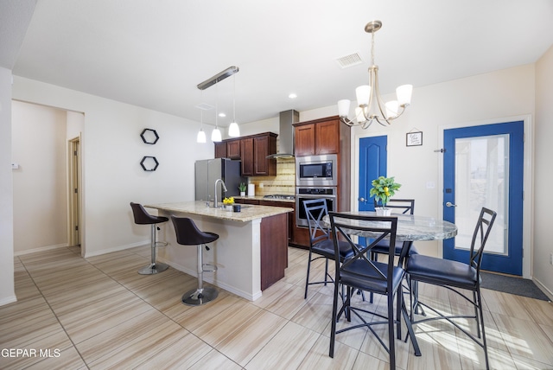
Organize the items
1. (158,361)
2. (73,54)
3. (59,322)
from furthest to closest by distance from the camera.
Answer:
(73,54) → (59,322) → (158,361)

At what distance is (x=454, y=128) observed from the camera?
3.21m

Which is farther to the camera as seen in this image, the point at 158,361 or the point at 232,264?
the point at 232,264

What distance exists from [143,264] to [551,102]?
5622 millimetres

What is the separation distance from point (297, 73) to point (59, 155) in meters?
4.89

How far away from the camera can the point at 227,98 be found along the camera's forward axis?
3.97m

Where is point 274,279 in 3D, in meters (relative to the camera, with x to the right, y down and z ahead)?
(-0.03, 1.18, 2.72)

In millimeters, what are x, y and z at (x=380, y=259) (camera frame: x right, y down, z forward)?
(1719, 1234, 3590)

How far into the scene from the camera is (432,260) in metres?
1.88

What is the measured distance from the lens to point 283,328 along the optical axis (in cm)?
191

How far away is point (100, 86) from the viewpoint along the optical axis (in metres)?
3.44

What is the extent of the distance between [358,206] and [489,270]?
1.93m

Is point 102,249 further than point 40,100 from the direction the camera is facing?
Yes

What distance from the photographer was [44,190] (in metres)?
4.14

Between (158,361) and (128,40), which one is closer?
(158,361)

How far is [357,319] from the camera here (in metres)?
2.04

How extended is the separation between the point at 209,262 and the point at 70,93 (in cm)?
360

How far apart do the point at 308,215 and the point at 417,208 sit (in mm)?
2131

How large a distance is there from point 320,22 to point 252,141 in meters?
3.27

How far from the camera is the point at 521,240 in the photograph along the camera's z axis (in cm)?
282

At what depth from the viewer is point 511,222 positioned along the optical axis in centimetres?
288

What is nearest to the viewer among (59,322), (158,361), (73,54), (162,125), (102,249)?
(158,361)

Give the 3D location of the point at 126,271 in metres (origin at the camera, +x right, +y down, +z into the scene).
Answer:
(-2.16, 1.25, 3.13)
